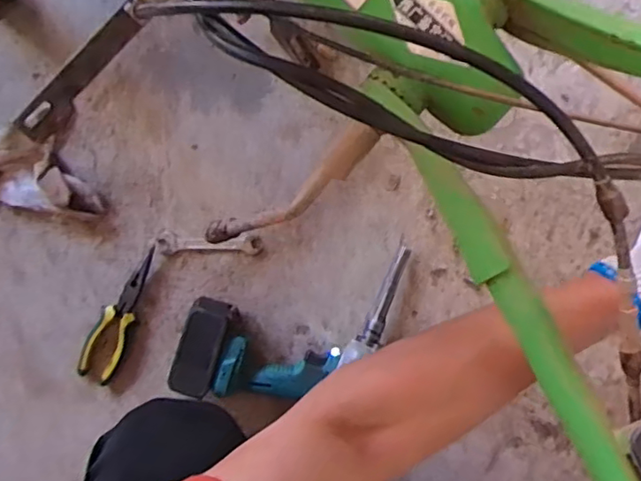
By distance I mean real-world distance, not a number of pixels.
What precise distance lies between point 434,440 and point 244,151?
47.1 centimetres

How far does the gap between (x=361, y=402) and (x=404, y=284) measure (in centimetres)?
37.9

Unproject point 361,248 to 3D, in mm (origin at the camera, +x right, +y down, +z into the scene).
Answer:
(51, 11, 773)

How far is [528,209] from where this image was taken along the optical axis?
30.34 inches

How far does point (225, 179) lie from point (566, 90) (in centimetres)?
44.6

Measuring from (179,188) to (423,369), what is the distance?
45.7 centimetres

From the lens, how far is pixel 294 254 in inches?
30.50

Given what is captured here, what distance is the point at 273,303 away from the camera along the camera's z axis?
78.2 centimetres

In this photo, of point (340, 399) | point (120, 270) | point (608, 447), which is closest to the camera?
point (608, 447)

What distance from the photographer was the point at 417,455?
41.6cm

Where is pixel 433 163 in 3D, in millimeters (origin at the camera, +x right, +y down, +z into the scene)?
(68, -46, 366)

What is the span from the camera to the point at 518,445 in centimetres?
78.5

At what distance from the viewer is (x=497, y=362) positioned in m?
0.422

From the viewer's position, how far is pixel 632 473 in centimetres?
33.9

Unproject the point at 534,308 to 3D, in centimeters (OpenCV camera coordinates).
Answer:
(12.7, 4.0, 36.3)

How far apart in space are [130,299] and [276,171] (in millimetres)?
242

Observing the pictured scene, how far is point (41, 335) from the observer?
0.760 metres

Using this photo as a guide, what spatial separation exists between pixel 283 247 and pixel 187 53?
0.269m

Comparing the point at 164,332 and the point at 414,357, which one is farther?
the point at 164,332

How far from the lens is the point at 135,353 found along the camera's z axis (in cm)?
77.3

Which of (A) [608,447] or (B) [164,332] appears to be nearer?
(A) [608,447]

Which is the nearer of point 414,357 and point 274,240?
point 414,357

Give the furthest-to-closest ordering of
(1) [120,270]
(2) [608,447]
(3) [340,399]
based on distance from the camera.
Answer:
(1) [120,270] → (3) [340,399] → (2) [608,447]
